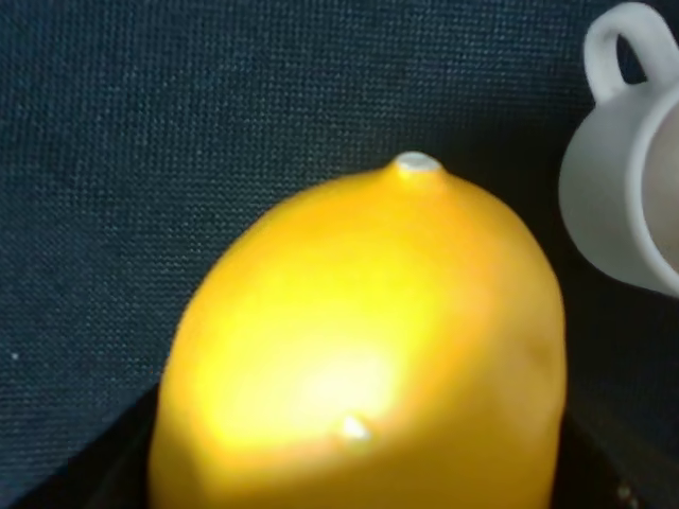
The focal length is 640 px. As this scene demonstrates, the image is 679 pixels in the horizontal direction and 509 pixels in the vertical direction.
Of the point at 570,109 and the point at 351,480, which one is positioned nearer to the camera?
the point at 351,480

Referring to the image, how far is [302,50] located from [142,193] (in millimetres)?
54

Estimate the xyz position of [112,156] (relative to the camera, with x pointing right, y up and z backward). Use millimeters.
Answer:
(-57, 24, -163)

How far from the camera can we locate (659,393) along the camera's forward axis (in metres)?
0.187

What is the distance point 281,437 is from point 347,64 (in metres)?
0.114

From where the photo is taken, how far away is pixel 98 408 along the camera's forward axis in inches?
6.69

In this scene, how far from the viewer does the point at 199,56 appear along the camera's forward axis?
0.162 metres

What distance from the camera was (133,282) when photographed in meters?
0.167

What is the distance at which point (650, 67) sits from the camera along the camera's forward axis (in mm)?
154

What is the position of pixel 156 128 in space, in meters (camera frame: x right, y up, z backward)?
(-0.046, 0.031, -0.163)

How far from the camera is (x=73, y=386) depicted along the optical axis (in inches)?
6.63

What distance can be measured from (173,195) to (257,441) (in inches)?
3.93

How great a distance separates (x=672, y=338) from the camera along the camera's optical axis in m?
0.186

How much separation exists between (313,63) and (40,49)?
67mm

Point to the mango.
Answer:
(361,350)

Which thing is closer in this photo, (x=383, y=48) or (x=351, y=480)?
(x=351, y=480)

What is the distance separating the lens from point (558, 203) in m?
0.179
